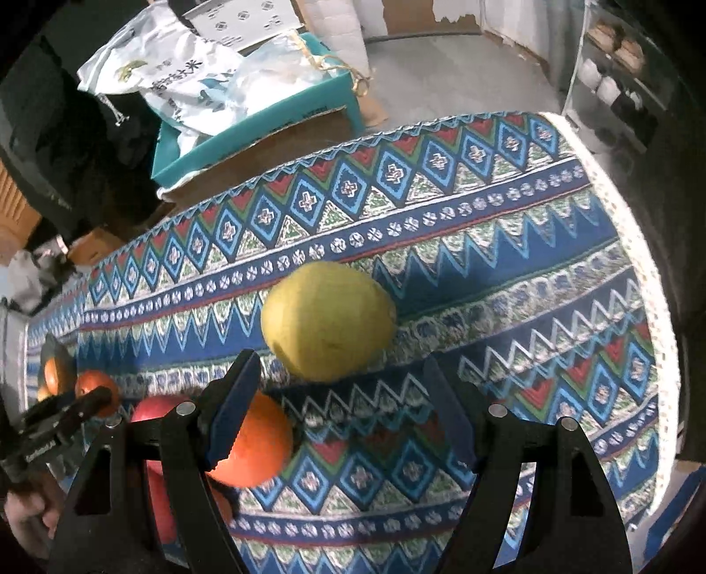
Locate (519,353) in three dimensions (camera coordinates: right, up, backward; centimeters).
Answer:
(11.6, -4.4, -14.6)

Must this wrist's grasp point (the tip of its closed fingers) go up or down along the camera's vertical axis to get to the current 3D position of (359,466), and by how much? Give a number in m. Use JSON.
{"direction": "down", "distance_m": 0.083}

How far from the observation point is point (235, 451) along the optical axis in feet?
0.39

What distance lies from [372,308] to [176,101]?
480 millimetres

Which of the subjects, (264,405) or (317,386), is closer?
(264,405)

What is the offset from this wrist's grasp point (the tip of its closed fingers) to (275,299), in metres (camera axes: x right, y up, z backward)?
(-0.037, 0.029, -0.015)

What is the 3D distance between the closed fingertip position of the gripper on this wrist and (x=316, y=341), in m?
0.02

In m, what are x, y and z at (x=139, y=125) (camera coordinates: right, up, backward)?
(-0.409, 0.324, -0.362)

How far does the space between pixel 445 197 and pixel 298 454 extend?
0.707 feet

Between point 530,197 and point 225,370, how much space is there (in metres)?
0.28

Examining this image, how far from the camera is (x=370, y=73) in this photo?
2.858ft

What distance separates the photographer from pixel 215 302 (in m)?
0.21

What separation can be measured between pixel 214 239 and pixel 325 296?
0.474ft

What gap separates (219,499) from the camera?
0.482 feet

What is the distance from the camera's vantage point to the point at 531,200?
0.541 feet

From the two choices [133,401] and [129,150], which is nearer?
[133,401]

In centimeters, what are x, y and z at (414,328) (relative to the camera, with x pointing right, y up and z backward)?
(4.8, -2.8, -17.4)

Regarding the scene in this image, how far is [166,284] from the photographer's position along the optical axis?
22.9 centimetres

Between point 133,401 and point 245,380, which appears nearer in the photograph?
point 245,380

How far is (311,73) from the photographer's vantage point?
31.0 centimetres

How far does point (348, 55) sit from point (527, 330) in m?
1.03

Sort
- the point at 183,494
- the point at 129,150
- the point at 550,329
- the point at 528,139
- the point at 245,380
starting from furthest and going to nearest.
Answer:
the point at 129,150, the point at 528,139, the point at 550,329, the point at 245,380, the point at 183,494

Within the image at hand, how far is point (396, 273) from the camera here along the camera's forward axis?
18.7 centimetres

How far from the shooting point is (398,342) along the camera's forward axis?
174mm

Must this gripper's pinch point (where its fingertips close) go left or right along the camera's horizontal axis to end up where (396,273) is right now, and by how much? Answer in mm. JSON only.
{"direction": "right", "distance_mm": 37}

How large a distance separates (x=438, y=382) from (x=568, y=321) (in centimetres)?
12.2

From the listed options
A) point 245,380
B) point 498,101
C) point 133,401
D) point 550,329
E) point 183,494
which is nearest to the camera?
point 183,494
